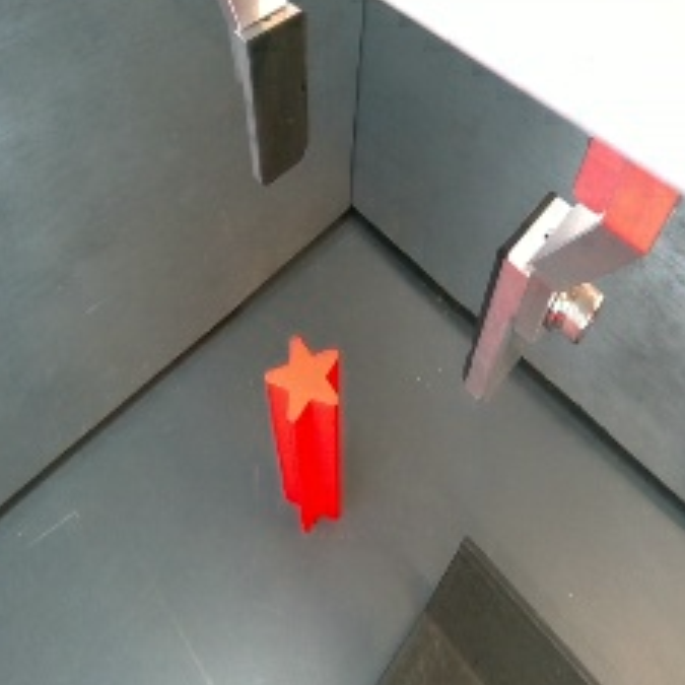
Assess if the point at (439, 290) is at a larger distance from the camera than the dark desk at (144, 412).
yes
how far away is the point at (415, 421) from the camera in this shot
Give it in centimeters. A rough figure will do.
32 centimetres
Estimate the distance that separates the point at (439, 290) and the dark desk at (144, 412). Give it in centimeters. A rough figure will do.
23 centimetres
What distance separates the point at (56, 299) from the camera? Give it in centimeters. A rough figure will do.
30 centimetres
